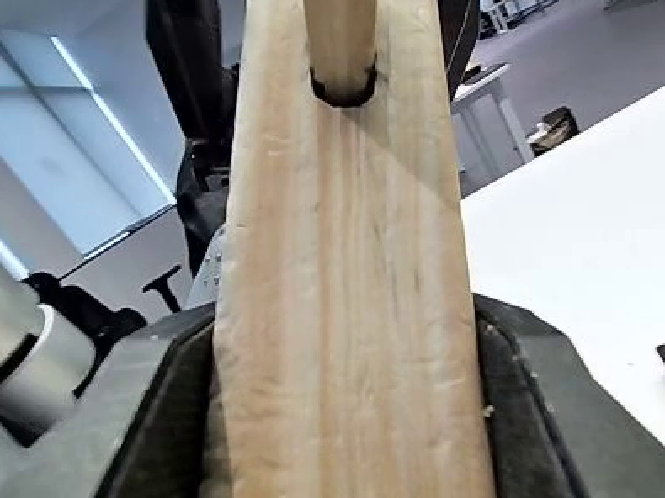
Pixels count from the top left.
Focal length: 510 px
<question>Roughly how far is pixel (266,402) from pixel (5,350) in the actual scene (cm)? Format: JSON</question>
<answer>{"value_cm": 28.7}</answer>
<question>Roughly how far is pixel (662,246) from pixel (265,495) in the actual scene (cm)? Format: JSON</question>
<answer>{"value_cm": 41.4}</answer>
<question>Roughly how far is pixel (446,142) from pixel (278,249) in the actual scene (cm)? Format: JSON</question>
<answer>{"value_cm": 3.6}</answer>
<question>Along the viewing direction, how far away is pixel (278,249) (cm)? Format: JSON</question>
<answer>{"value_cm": 8.6}</answer>
<question>Tell me the distance from the viewpoint to pixel (446,142). In cm, please. Format: JSON</question>
<answer>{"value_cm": 9.2}</answer>
<question>Can you tell how far pixel (266,402) is from the camera (cm)? Format: JSON</question>
<answer>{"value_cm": 7.6}</answer>
